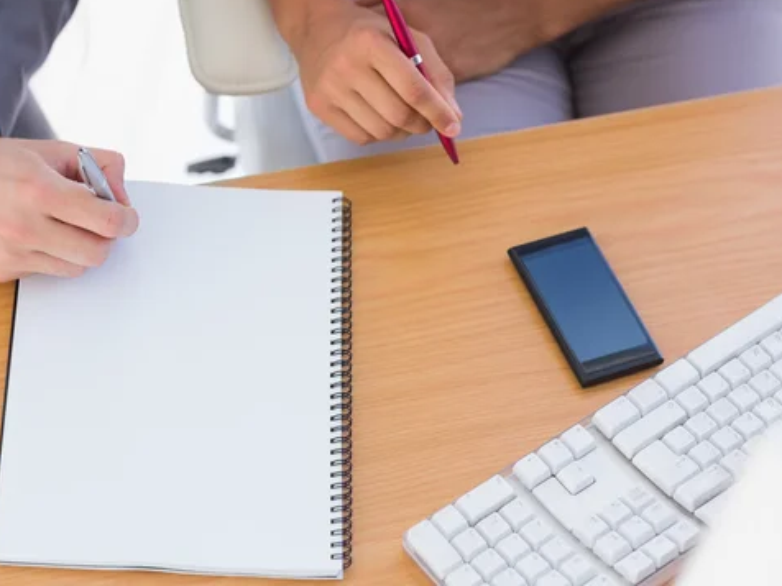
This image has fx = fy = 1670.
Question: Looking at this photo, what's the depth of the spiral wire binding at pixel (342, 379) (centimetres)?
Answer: 106.9cm.

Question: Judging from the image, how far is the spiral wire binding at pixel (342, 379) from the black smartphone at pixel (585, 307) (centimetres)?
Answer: 17.1cm.

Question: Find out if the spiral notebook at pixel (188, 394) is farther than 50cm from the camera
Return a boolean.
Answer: True

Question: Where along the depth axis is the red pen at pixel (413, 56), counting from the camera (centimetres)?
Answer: 115.7cm.

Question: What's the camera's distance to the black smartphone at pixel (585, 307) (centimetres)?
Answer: 110.6cm.

